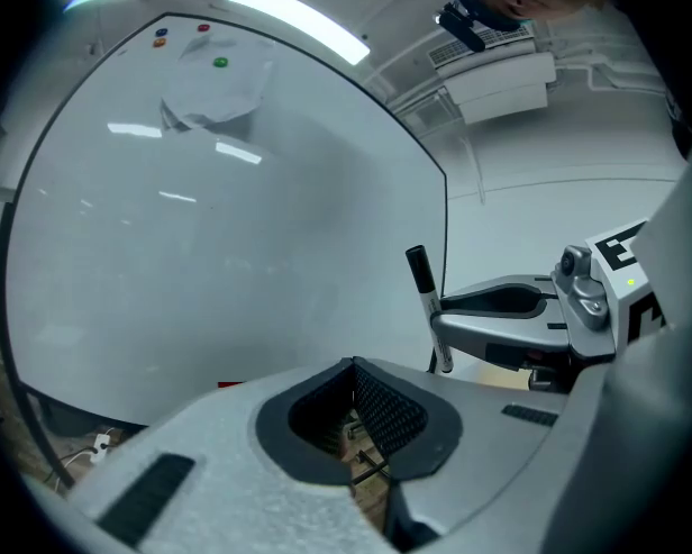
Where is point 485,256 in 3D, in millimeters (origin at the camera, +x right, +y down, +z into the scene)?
(1153, -164, 1162)

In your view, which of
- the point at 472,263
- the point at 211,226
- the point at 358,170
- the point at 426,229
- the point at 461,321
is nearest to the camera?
the point at 461,321

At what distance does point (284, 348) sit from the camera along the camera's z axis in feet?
0.907

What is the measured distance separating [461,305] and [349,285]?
0.240 m

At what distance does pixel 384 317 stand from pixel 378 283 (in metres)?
0.094

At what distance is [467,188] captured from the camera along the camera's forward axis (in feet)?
4.233

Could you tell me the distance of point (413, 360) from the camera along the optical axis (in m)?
0.539

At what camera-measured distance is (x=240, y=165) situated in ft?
0.710

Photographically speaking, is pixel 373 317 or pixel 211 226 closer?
pixel 211 226

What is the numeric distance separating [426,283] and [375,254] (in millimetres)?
275

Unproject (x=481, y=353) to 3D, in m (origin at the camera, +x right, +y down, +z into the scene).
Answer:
(0.096, 0.055, 0.096)

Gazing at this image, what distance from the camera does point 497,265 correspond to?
42.81 inches

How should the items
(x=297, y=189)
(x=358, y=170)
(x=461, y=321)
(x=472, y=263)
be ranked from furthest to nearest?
(x=472, y=263) → (x=358, y=170) → (x=297, y=189) → (x=461, y=321)

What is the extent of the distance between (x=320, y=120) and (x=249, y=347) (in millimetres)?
470

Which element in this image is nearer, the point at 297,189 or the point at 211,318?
the point at 211,318

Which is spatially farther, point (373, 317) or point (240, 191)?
point (373, 317)

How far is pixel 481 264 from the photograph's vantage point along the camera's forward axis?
1188 millimetres

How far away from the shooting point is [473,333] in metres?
0.099

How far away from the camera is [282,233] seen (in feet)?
0.881

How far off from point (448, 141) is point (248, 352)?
240.2 cm

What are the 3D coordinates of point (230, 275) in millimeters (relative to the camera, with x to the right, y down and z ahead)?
(-171, -1, 225)

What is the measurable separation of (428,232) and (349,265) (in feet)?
1.232

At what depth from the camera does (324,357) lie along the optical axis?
1.063 ft
